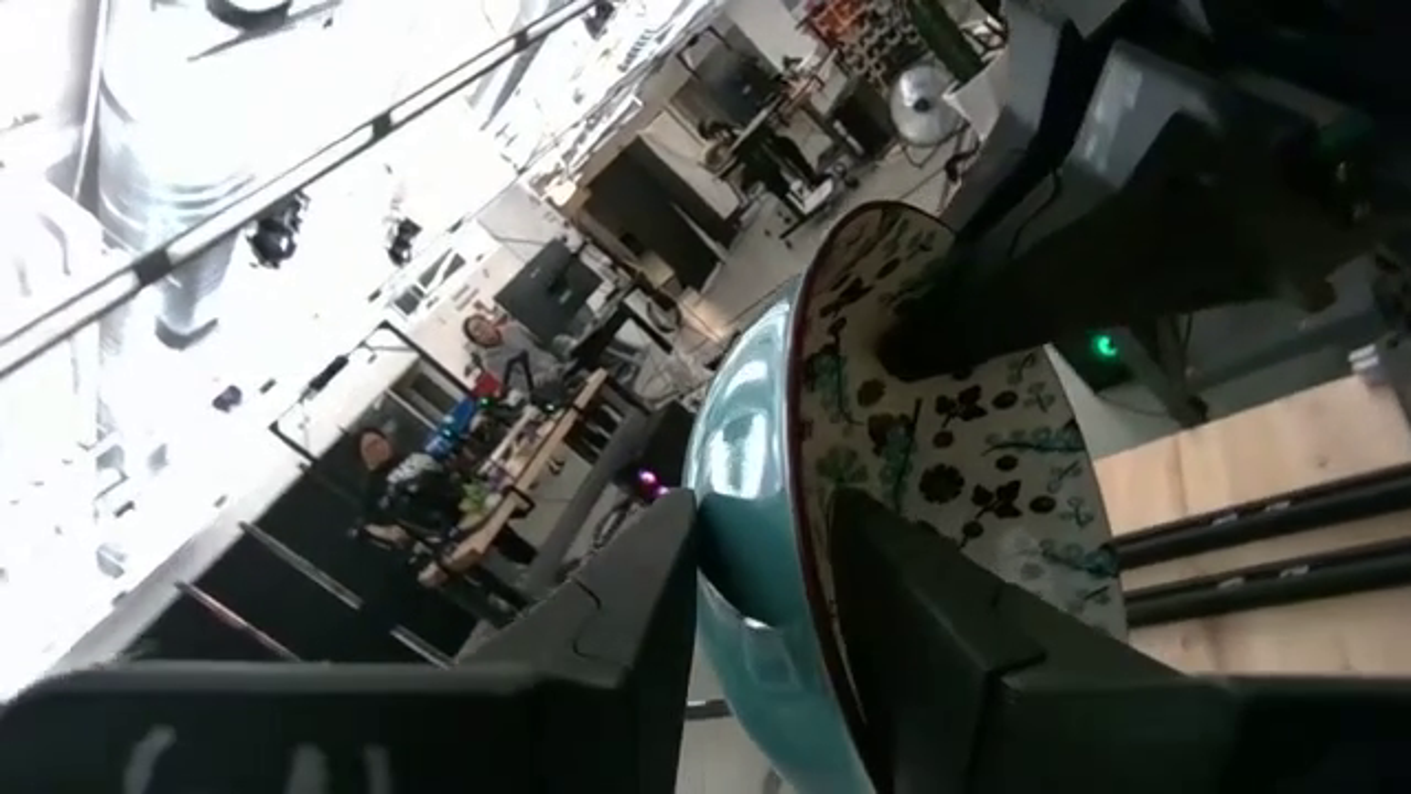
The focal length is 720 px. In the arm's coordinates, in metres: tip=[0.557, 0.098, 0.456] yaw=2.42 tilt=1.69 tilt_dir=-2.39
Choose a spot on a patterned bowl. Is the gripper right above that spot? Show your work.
Patterned bowl: pixel (957, 444)
Going straight down, the gripper lands at: (777, 527)
Offset right in the image ≈ 0.033 m
Offset up in the image ≈ 0.057 m
Image right, in the arm's axes = (cos(yaw), sin(yaw)) = (cos(2.42), sin(2.42)) = (-0.751, 0.661)
Image up, in the arm's axes = (-sin(yaw), cos(yaw)) = (-0.661, -0.751)
Move = offset right · image right + offset up · image up = 0.033 · (-0.751, 0.661) + 0.057 · (-0.661, -0.751) = (-0.062, -0.021) m
New position = tip + move = (0.557, 0.098) + (-0.062, -0.021) = (0.495, 0.077) m
Distance to move = √((-0.062)² + (-0.021)²) = 0.065 m
Lined up (within 0.02 m)? 0.065 ≥ 0.02, so no
